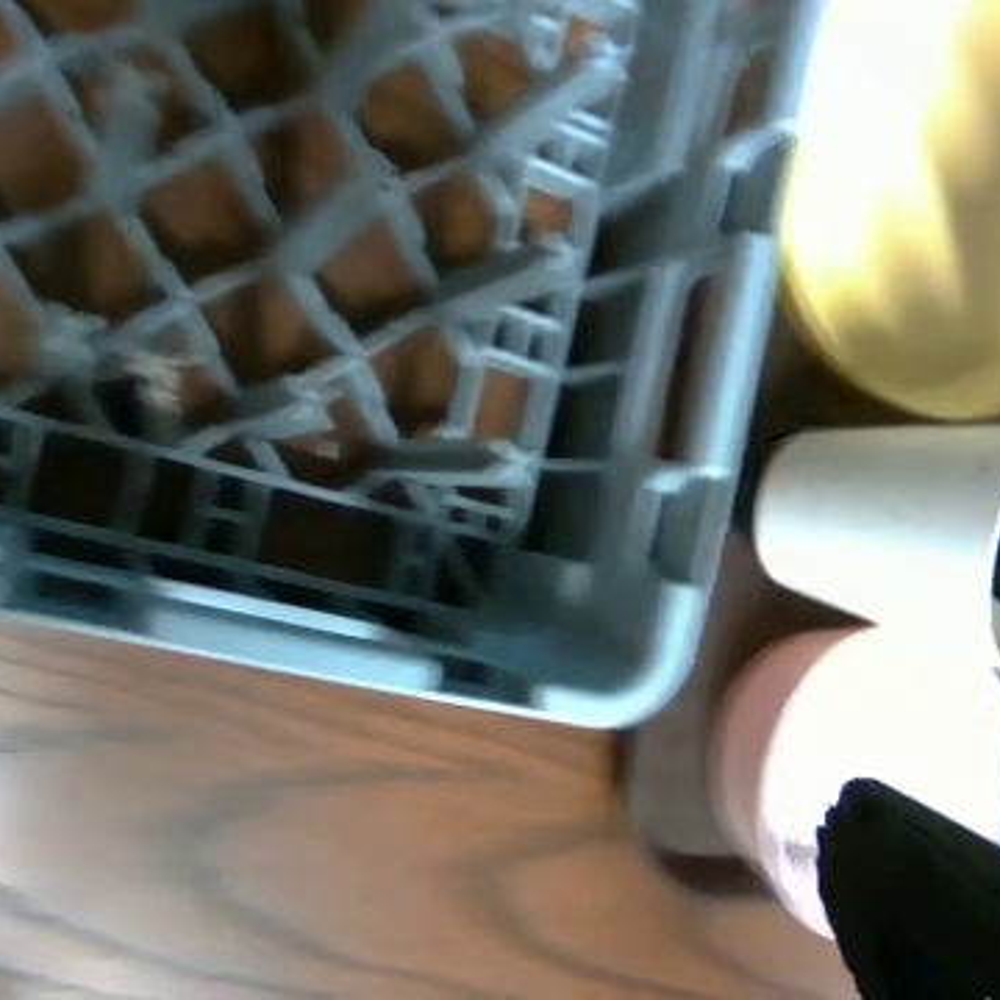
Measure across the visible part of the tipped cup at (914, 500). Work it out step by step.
True span: about 7.0 cm
Opposite edges: (893, 627), (927, 427)
Apparent span = sqrt((927 - 893)^2 + (627 - 427)^2) = 203 px
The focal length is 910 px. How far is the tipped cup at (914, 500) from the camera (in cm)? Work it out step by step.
Distance from the camera = focal length * true span / apparent span = 910 * 7.0 / 203 = 31.4 cm
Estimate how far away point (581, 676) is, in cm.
23.8
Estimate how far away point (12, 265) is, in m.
0.256
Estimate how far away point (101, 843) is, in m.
0.282
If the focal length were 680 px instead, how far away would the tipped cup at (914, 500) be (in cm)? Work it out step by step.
Distance from the camera = focal length * true span / apparent span = 680 * 7.0 / 203 = 23.4 cm
